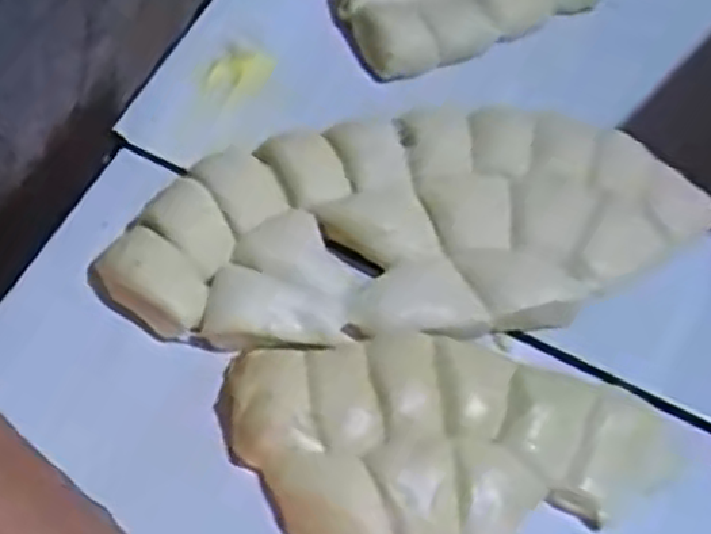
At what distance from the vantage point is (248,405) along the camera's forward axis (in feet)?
1.246

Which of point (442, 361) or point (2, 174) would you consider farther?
point (2, 174)

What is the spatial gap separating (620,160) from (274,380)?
8.41 inches

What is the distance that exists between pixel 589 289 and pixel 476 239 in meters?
0.055

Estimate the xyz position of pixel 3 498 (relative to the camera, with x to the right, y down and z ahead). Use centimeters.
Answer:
(-10.4, 6.9, 26.0)

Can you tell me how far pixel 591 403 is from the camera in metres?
0.420

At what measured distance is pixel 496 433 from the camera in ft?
1.305

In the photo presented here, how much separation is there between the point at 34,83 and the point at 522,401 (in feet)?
2.588

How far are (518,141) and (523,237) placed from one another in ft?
0.169

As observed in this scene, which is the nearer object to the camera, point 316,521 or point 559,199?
point 316,521

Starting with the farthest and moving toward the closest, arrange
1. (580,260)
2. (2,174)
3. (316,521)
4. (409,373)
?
1. (2,174)
2. (580,260)
3. (409,373)
4. (316,521)

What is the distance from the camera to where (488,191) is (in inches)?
18.15

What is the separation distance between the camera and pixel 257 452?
37.1cm

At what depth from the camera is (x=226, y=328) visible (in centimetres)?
39.8

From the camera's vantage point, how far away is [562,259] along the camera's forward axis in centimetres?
45.1

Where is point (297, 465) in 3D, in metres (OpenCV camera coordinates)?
(-0.024, 0.079, 0.369)

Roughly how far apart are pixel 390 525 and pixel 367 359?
7.2 centimetres

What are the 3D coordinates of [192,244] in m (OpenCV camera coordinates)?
(-0.073, -0.010, 0.408)

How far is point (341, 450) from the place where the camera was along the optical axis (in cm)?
37.4

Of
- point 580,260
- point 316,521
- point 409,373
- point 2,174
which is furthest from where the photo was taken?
point 2,174

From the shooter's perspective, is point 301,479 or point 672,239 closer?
point 301,479

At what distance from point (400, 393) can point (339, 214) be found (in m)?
0.092

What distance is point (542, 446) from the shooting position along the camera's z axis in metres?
0.401
